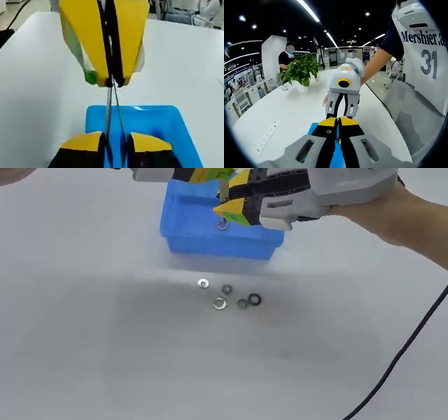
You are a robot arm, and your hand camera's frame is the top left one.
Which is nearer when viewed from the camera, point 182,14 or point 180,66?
point 180,66

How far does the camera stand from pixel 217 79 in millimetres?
384

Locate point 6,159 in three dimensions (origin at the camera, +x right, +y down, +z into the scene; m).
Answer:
(-0.138, 0.106, 0.176)

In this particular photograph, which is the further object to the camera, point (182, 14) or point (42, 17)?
point (182, 14)

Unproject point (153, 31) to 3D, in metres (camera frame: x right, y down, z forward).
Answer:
(0.155, -0.194, 0.599)

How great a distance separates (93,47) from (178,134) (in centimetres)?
17.4

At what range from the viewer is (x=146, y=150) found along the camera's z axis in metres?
0.09

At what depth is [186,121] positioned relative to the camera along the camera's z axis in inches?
10.70

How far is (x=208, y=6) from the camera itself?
170.3cm

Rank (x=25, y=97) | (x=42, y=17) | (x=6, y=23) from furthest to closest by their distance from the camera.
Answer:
(x=6, y=23) → (x=42, y=17) → (x=25, y=97)

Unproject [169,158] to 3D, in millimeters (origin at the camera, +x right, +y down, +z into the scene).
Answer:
(30, 40, 79)

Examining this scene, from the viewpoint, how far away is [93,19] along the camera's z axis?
92 millimetres

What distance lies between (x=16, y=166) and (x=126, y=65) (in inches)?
7.72

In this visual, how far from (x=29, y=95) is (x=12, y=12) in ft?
11.00

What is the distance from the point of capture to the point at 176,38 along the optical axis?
570 mm

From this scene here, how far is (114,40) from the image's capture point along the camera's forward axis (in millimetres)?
95

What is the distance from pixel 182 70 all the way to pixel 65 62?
28.6 cm

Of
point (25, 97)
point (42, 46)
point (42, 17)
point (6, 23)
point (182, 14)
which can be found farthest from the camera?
point (6, 23)

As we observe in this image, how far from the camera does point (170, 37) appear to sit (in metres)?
0.57

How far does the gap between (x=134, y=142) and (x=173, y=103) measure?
0.23m

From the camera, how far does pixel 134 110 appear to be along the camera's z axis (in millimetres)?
217

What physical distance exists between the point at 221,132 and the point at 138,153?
250 millimetres

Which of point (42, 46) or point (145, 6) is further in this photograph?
point (42, 46)
